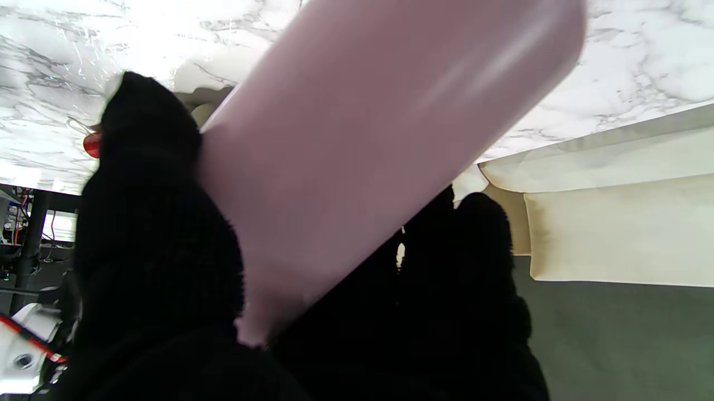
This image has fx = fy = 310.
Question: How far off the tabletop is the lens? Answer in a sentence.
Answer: The camera is 16.8 centimetres above the tabletop.

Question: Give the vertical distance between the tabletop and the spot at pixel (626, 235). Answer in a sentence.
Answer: The spot at pixel (626, 235) is 9.5 centimetres above the tabletop.

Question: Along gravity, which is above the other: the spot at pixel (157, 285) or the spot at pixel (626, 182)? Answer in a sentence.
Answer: Of the spot at pixel (157, 285) and the spot at pixel (626, 182), the spot at pixel (157, 285) is higher.

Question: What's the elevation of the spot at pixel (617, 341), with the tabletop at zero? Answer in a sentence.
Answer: Relative to the tabletop, the height of the spot at pixel (617, 341) is 24.2 centimetres.

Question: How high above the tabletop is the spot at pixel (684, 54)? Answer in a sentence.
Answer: Relative to the tabletop, the height of the spot at pixel (684, 54) is 0.0 centimetres.

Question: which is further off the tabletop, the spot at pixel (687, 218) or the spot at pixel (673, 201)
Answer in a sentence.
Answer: Of the spot at pixel (687, 218) and the spot at pixel (673, 201), the spot at pixel (687, 218) is higher.

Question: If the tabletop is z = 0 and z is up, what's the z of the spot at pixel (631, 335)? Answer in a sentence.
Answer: Measured up from the tabletop, the spot at pixel (631, 335) is at 23.2 centimetres.

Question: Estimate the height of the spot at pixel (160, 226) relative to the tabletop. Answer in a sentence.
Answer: Relative to the tabletop, the height of the spot at pixel (160, 226) is 16.1 centimetres.

